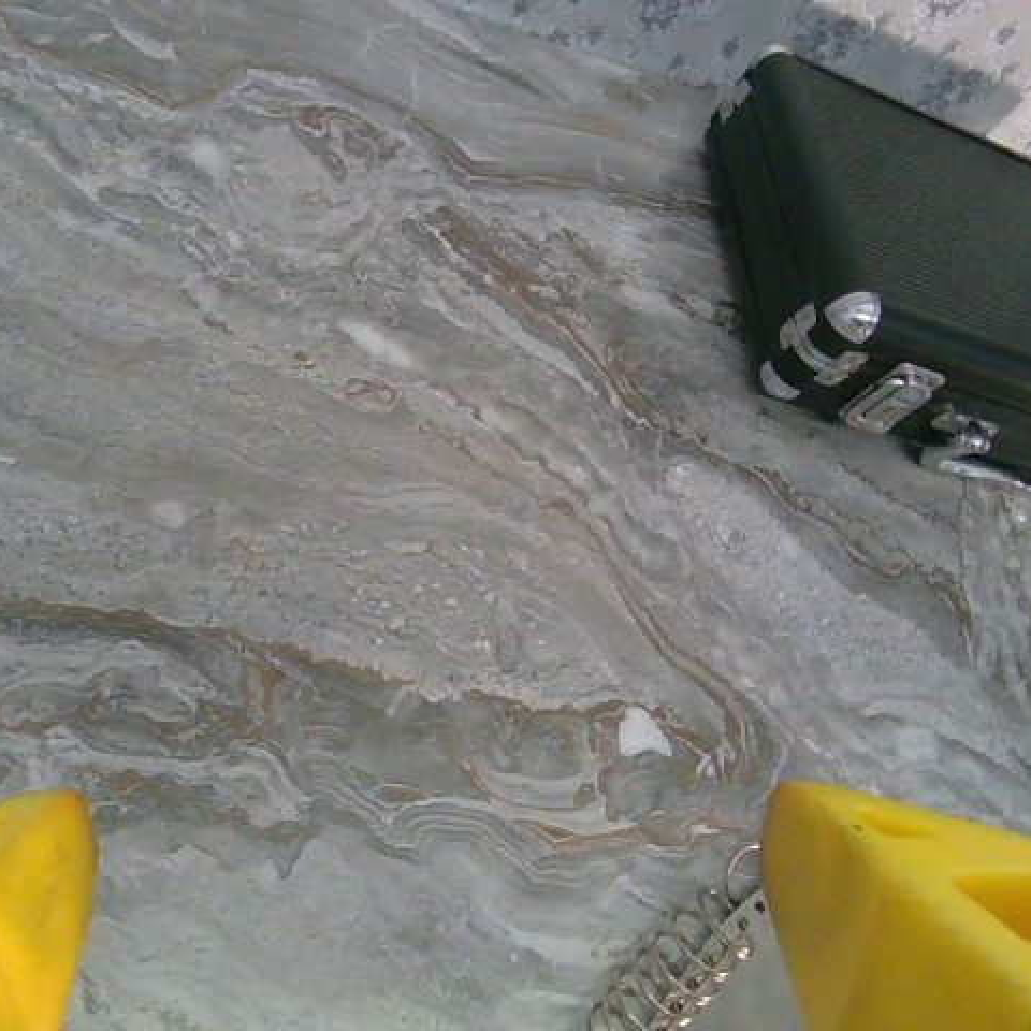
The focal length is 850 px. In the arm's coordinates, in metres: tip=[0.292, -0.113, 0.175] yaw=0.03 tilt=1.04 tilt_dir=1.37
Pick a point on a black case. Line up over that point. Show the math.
Black case: pixel (918, 258)
Where the gripper would land: (203, 944)
Gap right in the image ≈ 0.276 m
Gap up in the image ≈ 0.285 m
Image right, in the arm's axes = (cos(yaw), sin(yaw)) = (cos(0.03), sin(0.03)) = (1.000, 0.030)
Image up, in the arm's axes = (-sin(yaw), cos(yaw)) = (-0.030, 1.000)
Move = gap right × image right + gap up × image up = 0.276 × (1.000, 0.030) + 0.285 × (-0.030, 1.000) = (0.267, 0.293) m
Target = tip + move = (0.292, -0.113) + (0.267, 0.293) = (0.559, 0.180) m
Length of the move = √(0.267² + 0.293²) = 0.396 m
Lined up already (within 0.02 m)? 0.396 ≥ 0.02, so no
